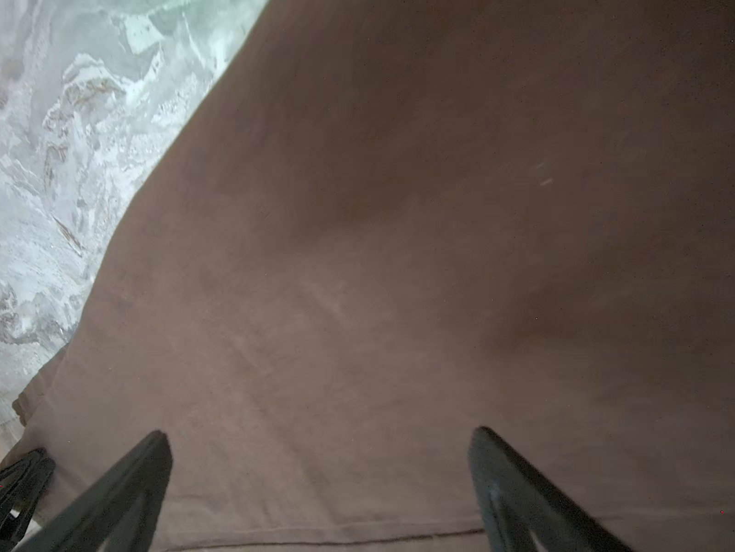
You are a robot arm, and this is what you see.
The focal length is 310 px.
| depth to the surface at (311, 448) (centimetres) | 17.1 |
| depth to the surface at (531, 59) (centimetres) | 11.3 |
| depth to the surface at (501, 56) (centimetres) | 11.6 |
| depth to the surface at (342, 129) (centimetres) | 13.8 |
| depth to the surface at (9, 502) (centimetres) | 29.8 |
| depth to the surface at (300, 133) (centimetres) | 14.6 |
